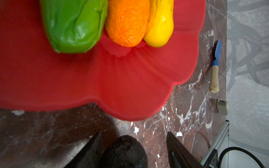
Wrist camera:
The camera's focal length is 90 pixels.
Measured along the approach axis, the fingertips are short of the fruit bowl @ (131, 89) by 0.02 m.
